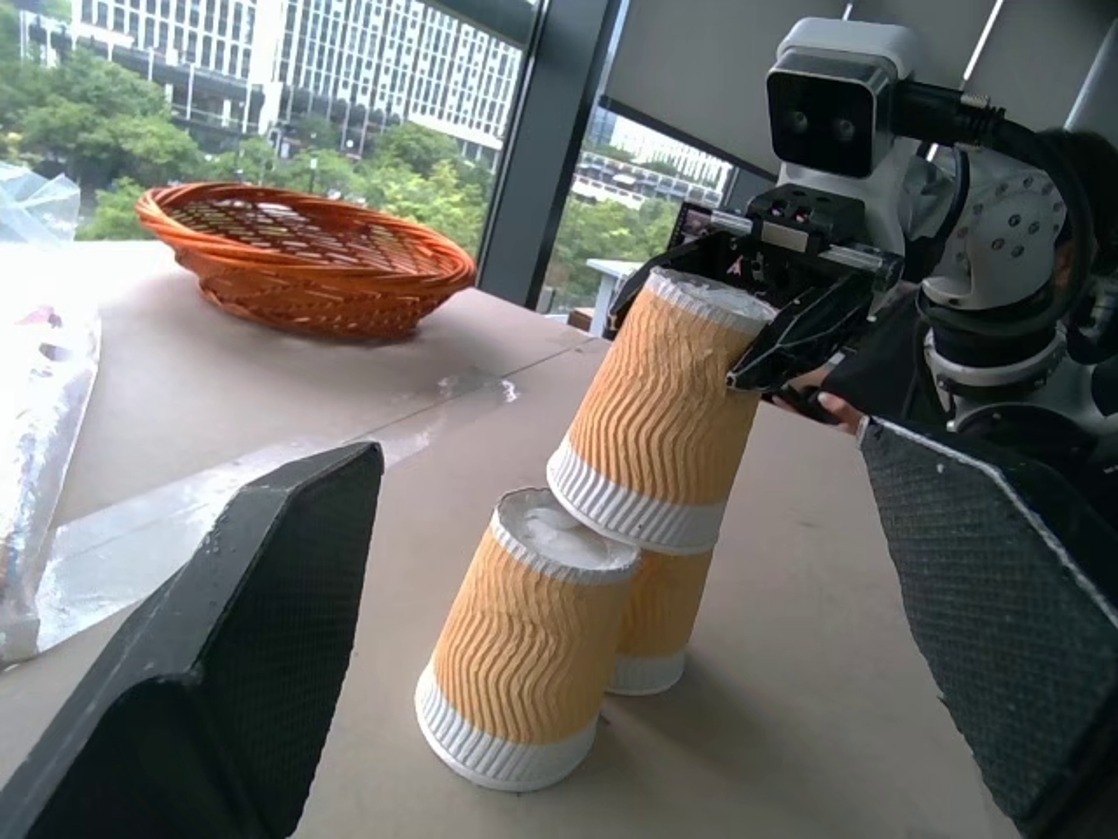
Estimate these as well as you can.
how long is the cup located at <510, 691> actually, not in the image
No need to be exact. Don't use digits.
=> Four inches.
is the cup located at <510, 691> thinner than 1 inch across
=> No.
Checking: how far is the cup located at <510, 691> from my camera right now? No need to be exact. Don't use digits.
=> Nine inches.
